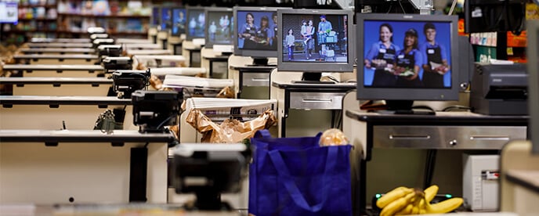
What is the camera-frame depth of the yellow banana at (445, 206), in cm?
447.3
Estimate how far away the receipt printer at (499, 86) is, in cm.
450.4
